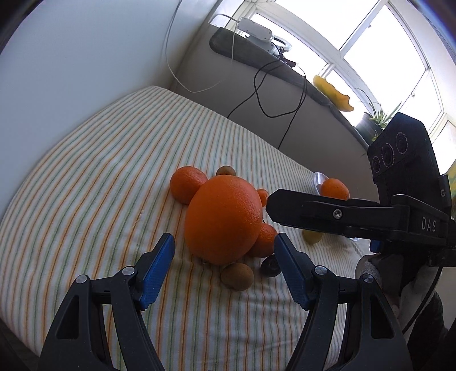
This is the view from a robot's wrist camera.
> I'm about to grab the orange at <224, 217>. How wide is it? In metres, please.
Width-wise, the orange at <224, 217> comes in at 0.057 meters.
